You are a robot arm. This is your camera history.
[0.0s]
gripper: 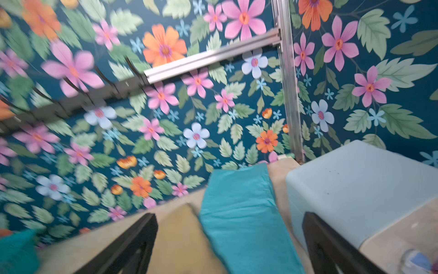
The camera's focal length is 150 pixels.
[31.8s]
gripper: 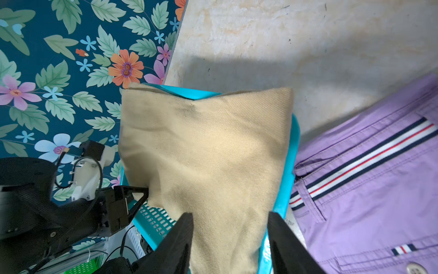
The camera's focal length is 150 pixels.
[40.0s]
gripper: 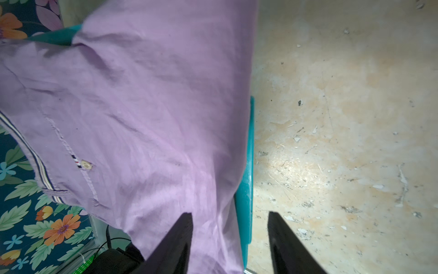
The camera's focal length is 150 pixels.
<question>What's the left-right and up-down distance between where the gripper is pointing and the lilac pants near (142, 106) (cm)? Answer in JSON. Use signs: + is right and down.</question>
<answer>{"right_cm": -6.3, "down_cm": -5.3}</answer>
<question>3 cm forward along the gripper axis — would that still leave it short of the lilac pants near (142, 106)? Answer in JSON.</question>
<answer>{"value": true}</answer>
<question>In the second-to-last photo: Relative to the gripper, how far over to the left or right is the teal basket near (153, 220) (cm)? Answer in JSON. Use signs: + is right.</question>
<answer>{"right_cm": -13.4}</answer>
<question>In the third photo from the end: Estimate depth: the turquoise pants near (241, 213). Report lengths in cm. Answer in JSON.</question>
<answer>{"value_cm": 37.5}</answer>
